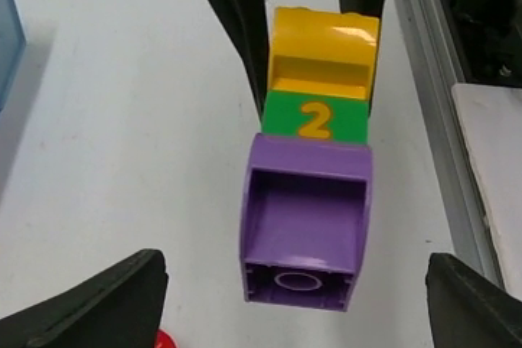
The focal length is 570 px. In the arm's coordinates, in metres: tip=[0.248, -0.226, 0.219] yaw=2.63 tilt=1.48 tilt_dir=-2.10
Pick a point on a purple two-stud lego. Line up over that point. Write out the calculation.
Purple two-stud lego: at (306, 202)
Spot straight below the gripper: (293, 265)
Gap right in the picture ≈ 0.002 m
Gap up in the picture ≈ 0.014 m
Picture right, in the arm's axes = (cos(yaw), sin(yaw)) = (cos(2.63), sin(2.63)) = (-0.872, 0.490)
Picture up, in the arm's axes = (-sin(yaw), cos(yaw)) = (-0.490, -0.872)
Move = gap right · picture right + gap up · picture up = 0.002 · (-0.872, 0.490) + 0.014 · (-0.490, -0.872) = (-0.009, -0.011) m
New position = tip + move = (0.248, -0.226) + (-0.009, -0.011) = (0.239, -0.237) m
Length of the move = √((-0.009)² + (-0.011)²) = 0.014 m
Already lined up (within 0.02 m)? 0.014 < 0.02, so yes
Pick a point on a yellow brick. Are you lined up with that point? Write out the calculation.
Yellow brick: at (322, 52)
Spot straight below the gripper: (293, 265)
Gap right in the picture ≈ 0.005 m
Gap up in the picture ≈ 0.065 m
Picture right, in the arm's axes = (cos(yaw), sin(yaw)) = (cos(2.63), sin(2.63)) = (-0.872, 0.490)
Picture up, in the arm's axes = (-sin(yaw), cos(yaw)) = (-0.490, -0.872)
Move = gap right · picture right + gap up · picture up = 0.005 · (-0.872, 0.490) + 0.065 · (-0.490, -0.872) = (-0.036, -0.054) m
New position = tip + move = (0.248, -0.226) + (-0.036, -0.054) = (0.212, -0.280) m
Length of the move = √((-0.036)² + (-0.054)²) = 0.065 m
Lined up (within 0.02 m)? 0.065 ≥ 0.02, so no
